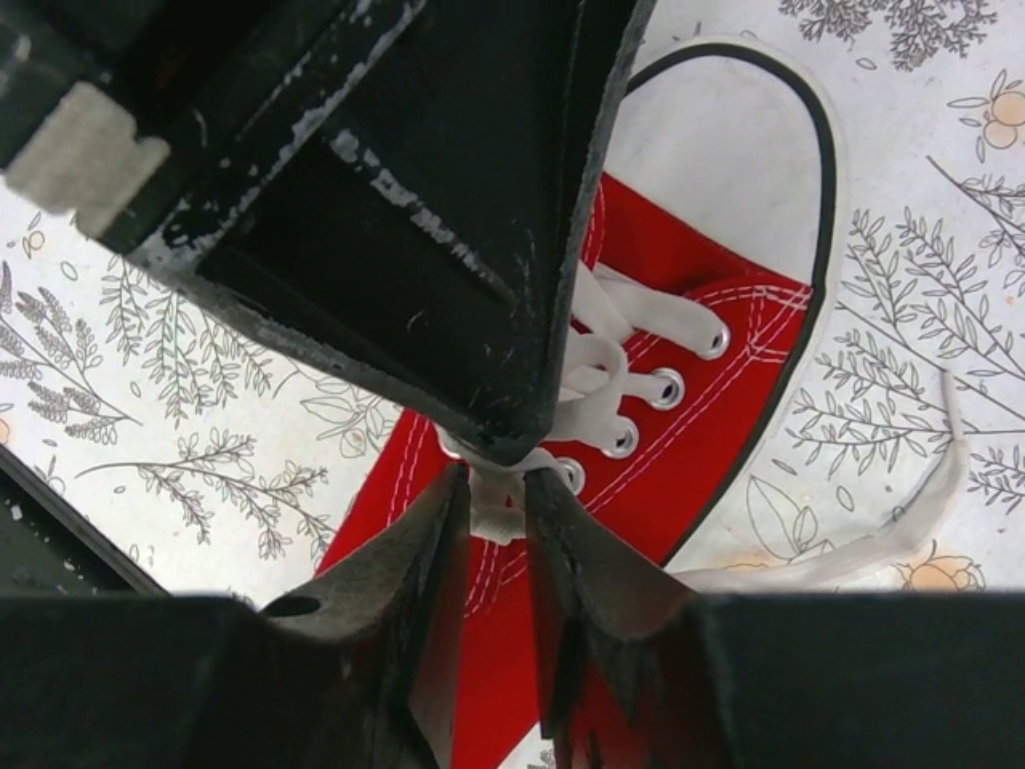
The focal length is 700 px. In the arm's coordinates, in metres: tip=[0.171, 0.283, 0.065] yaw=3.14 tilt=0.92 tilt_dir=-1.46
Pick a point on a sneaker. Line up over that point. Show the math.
Sneaker: pixel (711, 228)
Going straight down, the gripper lands at: (497, 476)
Gap right in the picture ≈ 0.048 m
Gap up in the picture ≈ 0.056 m
Picture right, in the arm's axes = (cos(yaw), sin(yaw)) = (cos(3.14), sin(3.14)) = (-1.000, 0.002)
Picture up, in the arm's axes = (-sin(yaw), cos(yaw)) = (-0.002, -1.000)
Move = gap right × picture right + gap up × picture up = 0.048 × (-1.000, 0.002) + 0.056 × (-0.002, -1.000) = (-0.048, -0.056) m
Goal = tip + move = (0.171, 0.283) + (-0.048, -0.056) = (0.123, 0.227) m
Distance to move = √((-0.048)² + (-0.056)²) = 0.074 m
Already lined up (within 0.02 m)? 0.074 ≥ 0.02, so no
